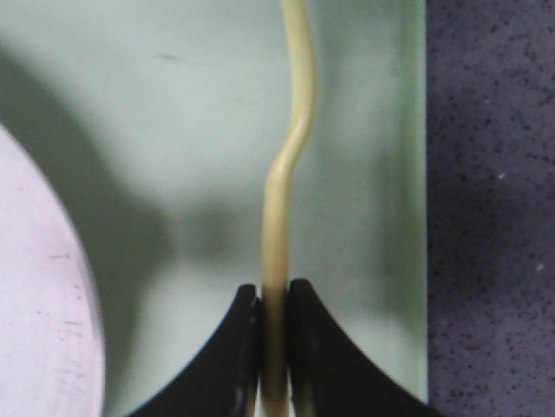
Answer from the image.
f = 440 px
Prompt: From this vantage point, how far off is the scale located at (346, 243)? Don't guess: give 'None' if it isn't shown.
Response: None

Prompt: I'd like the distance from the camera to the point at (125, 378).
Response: 16.1 cm

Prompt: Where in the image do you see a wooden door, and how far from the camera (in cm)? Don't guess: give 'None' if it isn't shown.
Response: None

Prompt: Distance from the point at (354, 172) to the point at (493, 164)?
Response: 5.0 cm

